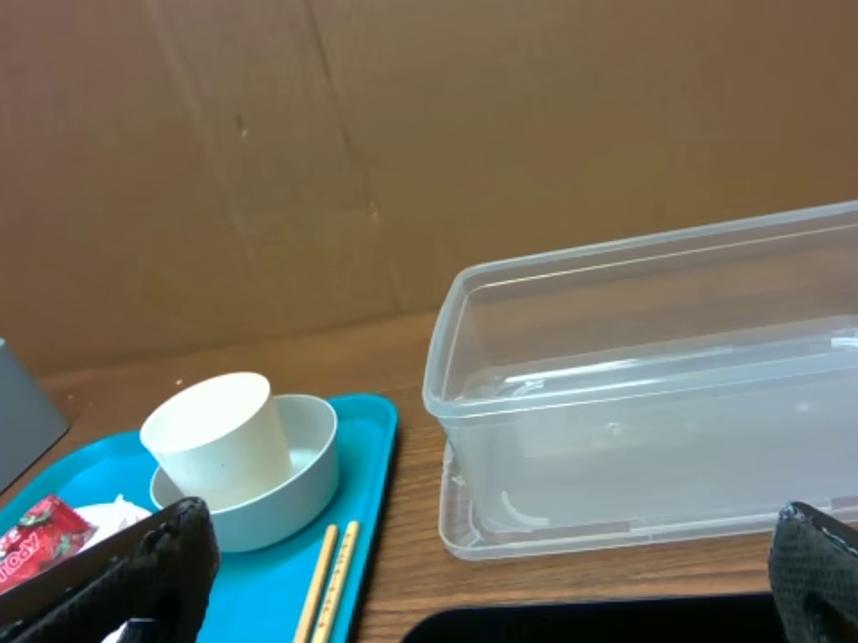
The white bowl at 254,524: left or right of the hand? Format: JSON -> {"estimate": "left"}
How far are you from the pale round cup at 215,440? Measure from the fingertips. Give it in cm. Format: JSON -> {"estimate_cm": 26.9}
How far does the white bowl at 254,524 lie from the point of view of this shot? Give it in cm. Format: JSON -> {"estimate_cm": 33.6}
